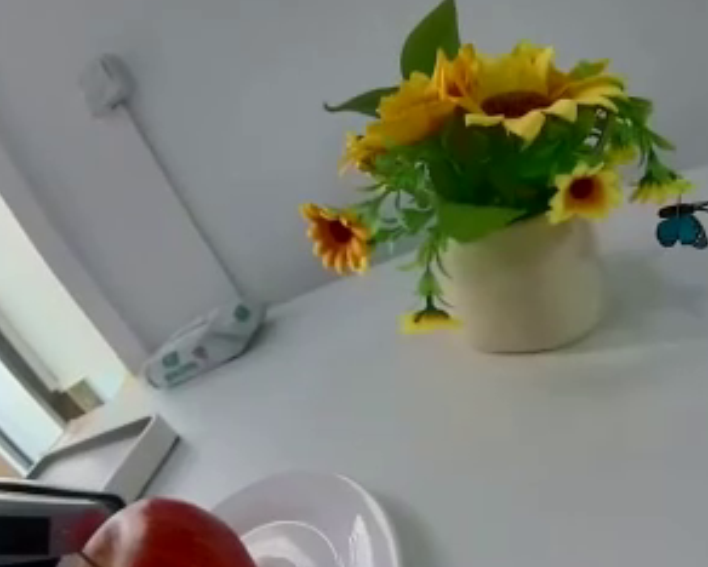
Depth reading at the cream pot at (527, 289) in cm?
19.4
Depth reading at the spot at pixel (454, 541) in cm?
12.0
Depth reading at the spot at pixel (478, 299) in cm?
21.1
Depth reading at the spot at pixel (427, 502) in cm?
14.4
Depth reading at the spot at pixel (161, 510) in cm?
10.4
